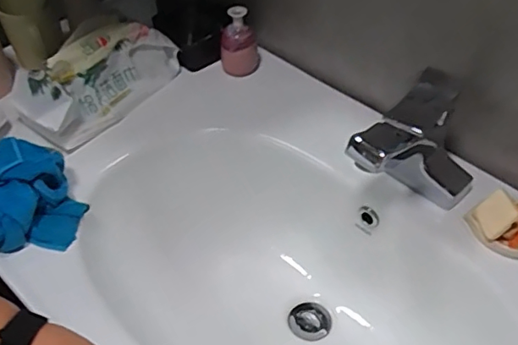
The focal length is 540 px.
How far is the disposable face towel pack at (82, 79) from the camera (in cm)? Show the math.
Endpoints: (23, 123), (159, 32)
True span: about 22.5 cm
Span in pixels = sqrt((159 - 23)^2 + (123 - 32)^2) = 164 px
Depth = focal length * true span / span in pixels = 540 * 22.5 / 164 = 74.1 cm
